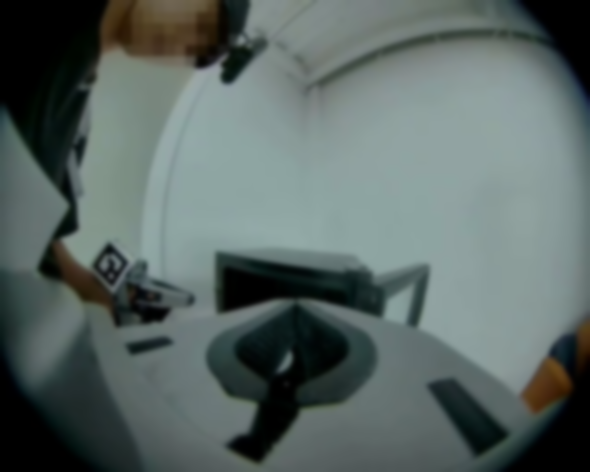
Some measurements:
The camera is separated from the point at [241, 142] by 743 mm.
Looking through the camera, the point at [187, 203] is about 576 mm away.
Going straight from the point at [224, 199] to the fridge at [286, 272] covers 631 mm.
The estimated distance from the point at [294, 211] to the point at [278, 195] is 177 mm.
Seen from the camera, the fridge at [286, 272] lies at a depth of 268 mm.
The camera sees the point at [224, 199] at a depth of 703 mm.
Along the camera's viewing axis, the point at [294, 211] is 1050 mm out.
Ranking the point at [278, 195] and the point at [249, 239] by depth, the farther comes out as the point at [278, 195].
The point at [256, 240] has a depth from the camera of 844 mm.
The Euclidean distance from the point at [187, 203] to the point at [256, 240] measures 439 mm.
